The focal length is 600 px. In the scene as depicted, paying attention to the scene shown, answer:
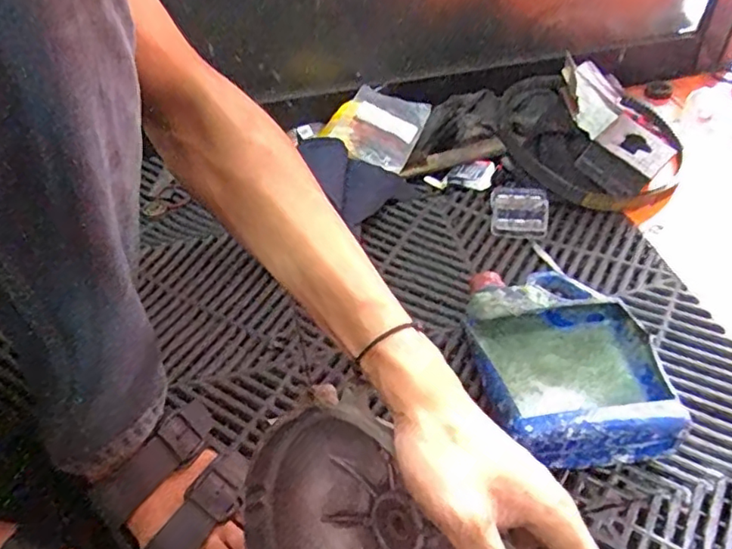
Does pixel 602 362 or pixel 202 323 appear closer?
pixel 602 362

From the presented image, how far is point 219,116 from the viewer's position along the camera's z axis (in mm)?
371

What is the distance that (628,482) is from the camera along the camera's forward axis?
0.500 meters

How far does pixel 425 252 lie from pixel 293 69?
374mm

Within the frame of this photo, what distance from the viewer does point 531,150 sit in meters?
0.781

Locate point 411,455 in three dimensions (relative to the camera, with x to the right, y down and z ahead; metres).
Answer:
(0.023, 0.093, 0.307)

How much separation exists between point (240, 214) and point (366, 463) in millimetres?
196

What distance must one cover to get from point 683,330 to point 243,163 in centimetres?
47.7

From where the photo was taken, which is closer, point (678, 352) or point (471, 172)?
point (678, 352)

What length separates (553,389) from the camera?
54.6 cm

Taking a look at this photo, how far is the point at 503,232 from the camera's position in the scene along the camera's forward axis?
0.718 m

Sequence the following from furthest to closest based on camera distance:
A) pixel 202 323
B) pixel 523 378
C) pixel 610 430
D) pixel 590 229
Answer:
pixel 590 229, pixel 202 323, pixel 523 378, pixel 610 430

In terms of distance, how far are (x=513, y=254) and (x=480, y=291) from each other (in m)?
0.148

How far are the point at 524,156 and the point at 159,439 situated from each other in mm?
559

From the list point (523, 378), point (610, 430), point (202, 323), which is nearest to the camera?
point (610, 430)

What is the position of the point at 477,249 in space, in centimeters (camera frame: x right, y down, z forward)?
(12.8, -2.9, 69.9)

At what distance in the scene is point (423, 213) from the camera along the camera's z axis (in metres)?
0.738

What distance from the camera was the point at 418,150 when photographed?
0.790m

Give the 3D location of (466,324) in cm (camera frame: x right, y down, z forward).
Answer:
(9.2, 4.6, 55.4)

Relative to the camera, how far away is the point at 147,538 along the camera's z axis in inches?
16.63

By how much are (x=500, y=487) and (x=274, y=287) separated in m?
0.399

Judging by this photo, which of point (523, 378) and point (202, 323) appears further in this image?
point (202, 323)

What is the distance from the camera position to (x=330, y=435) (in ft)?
1.430
